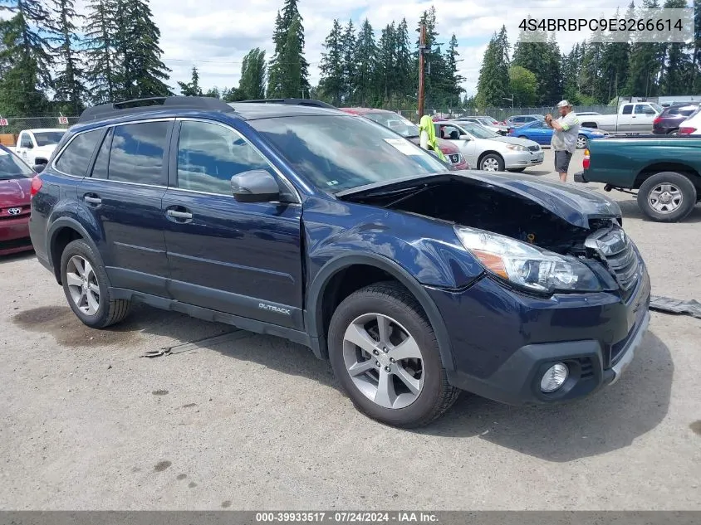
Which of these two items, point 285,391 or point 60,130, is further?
point 60,130

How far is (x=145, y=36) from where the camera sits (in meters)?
56.0

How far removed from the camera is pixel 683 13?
186ft

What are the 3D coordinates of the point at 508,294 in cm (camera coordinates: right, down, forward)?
(75, 15, 280)

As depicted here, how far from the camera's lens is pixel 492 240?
2.95m

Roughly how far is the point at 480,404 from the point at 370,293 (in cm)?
104

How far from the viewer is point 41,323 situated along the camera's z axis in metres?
5.53

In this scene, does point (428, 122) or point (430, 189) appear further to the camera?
point (428, 122)

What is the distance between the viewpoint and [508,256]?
2.88m

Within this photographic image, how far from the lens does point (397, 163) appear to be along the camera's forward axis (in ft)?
14.1

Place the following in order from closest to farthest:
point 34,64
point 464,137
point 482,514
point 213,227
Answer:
point 482,514 → point 213,227 → point 464,137 → point 34,64

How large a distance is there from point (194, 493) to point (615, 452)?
214cm

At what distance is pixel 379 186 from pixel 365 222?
512 mm

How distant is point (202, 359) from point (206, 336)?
510 mm

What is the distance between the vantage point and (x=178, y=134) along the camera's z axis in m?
4.28

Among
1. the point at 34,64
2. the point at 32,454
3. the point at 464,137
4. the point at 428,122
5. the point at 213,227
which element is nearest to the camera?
the point at 32,454

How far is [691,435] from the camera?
316 centimetres

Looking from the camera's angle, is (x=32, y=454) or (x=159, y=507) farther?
(x=32, y=454)

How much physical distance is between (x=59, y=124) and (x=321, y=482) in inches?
1142

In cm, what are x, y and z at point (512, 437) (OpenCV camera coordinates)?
(89, 96, 325)

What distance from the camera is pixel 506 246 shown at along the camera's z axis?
2927mm

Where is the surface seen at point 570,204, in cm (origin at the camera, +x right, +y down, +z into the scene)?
(129, -34, 345)

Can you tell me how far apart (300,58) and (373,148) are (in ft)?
240
